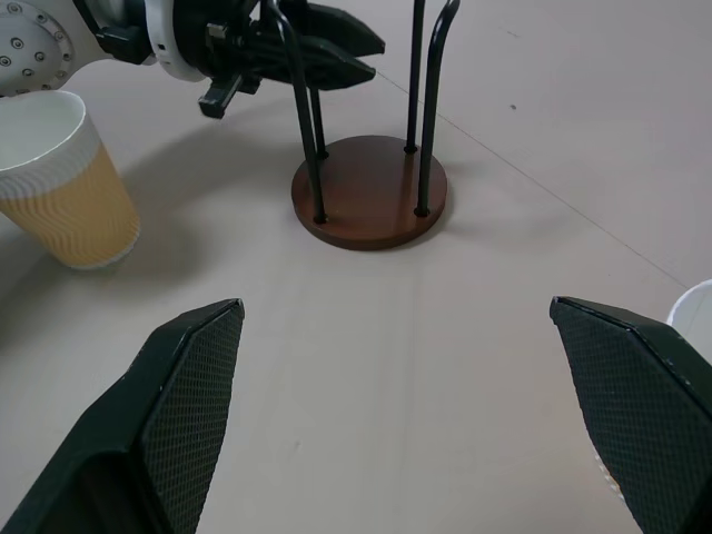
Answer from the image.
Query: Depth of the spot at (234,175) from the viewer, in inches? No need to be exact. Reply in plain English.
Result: The camera sees the spot at (234,175) at a depth of 12 in.
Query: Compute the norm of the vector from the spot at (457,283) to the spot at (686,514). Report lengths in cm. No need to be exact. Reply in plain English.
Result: A straight line from the spot at (457,283) to the spot at (686,514) would be 20 cm long.
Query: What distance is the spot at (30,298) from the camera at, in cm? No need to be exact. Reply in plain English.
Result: The distance between the lens and the spot at (30,298) is 26 cm.
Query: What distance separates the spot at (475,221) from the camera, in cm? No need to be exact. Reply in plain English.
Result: From the viewpoint of this photo, the spot at (475,221) is 28 cm away.
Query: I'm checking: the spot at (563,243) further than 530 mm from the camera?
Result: No
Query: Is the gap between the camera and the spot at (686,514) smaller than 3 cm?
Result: No
